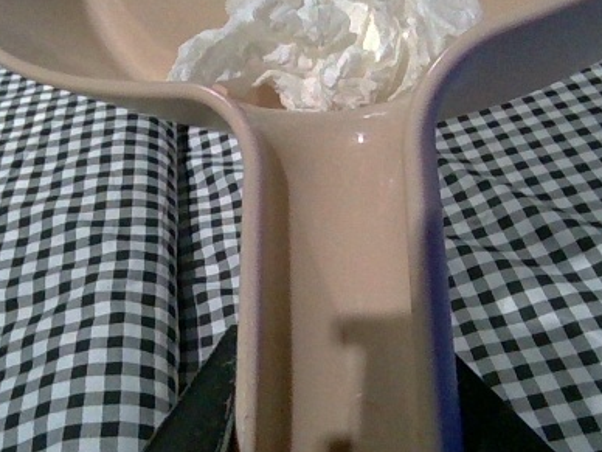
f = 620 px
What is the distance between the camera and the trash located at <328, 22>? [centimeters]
14.4cm.
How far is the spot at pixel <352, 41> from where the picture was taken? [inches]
5.5in.
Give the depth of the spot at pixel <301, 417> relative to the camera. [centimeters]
8.7cm.
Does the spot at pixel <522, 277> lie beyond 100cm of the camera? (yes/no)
No.
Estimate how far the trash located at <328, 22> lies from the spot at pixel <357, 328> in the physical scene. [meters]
0.082m.
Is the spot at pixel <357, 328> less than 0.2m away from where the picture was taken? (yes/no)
Yes.
